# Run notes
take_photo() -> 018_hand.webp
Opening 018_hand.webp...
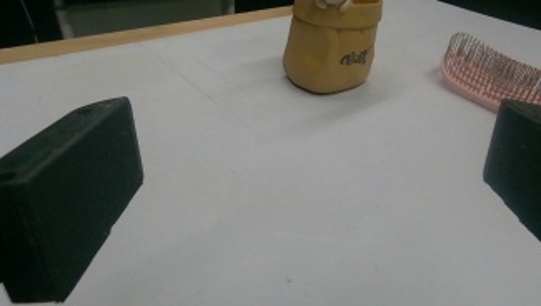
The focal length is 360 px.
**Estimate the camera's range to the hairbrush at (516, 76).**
around 307 mm

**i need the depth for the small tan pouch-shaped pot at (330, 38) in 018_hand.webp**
around 287 mm

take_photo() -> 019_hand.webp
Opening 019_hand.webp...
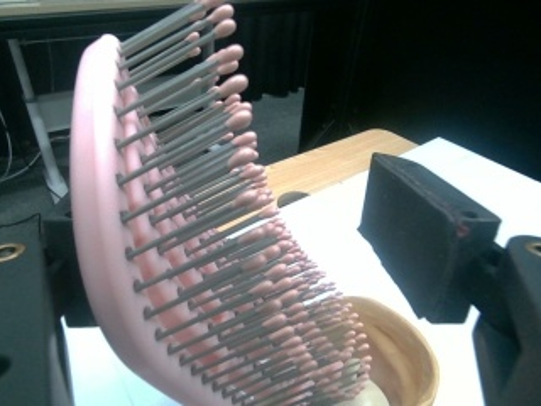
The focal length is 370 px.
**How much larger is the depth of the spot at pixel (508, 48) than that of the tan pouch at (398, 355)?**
around 882 mm

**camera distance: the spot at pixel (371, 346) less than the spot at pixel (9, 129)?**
yes

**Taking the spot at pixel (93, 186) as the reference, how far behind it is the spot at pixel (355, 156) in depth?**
around 448 mm

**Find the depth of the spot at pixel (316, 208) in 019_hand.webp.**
around 387 mm

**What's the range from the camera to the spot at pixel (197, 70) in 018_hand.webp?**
around 348 mm

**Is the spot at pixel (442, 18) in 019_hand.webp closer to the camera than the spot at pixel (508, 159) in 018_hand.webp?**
no

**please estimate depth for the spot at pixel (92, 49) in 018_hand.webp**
around 379 mm

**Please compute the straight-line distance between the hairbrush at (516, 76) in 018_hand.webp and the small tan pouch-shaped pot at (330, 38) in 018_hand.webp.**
around 176 mm

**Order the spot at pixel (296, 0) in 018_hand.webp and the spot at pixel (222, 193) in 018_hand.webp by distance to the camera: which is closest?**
the spot at pixel (222, 193) in 018_hand.webp

